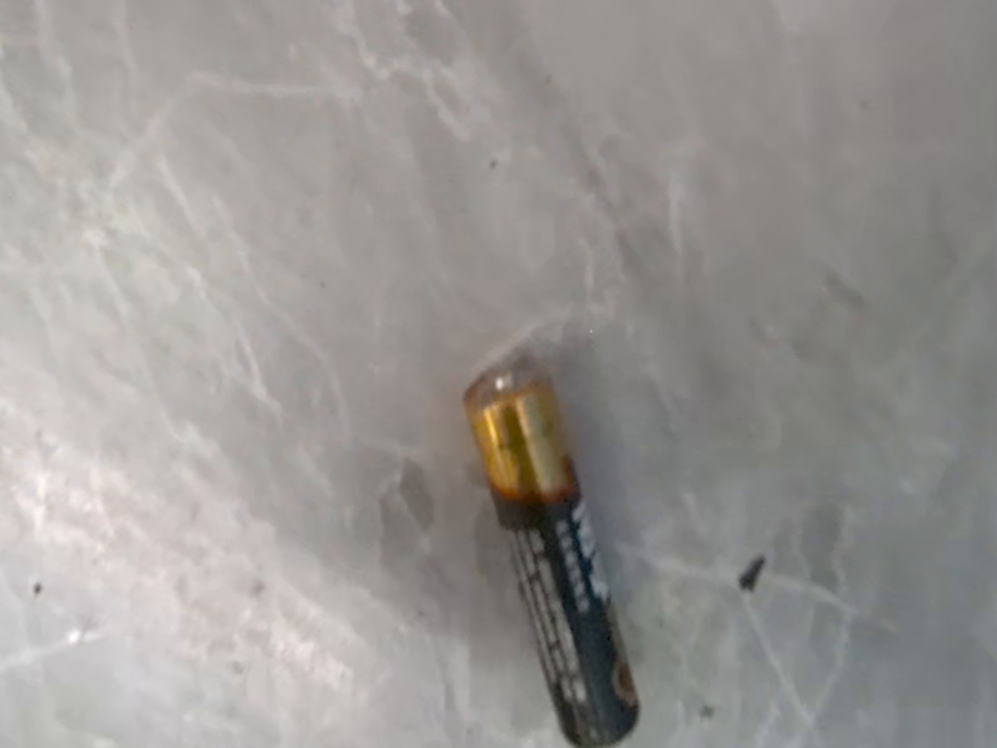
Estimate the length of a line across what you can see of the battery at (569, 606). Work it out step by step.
Physical size: about 4.4 cm
Edge pixels: (500, 364), (609, 743)
Size in the image = sqrt((609 - 500)^2 + (743 - 364)^2) = 394 px
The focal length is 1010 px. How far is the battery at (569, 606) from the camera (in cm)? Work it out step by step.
Distance from the camera = focal length * physical size / size in the image = 1010 * 4.4 / 394 = 11.3 cm
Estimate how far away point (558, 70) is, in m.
0.11
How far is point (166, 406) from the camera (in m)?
0.12
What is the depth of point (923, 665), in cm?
12.8
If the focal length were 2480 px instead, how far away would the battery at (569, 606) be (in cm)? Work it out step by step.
Distance from the camera = focal length * physical size / size in the image = 2480 * 4.4 / 394 = 27.7 cm
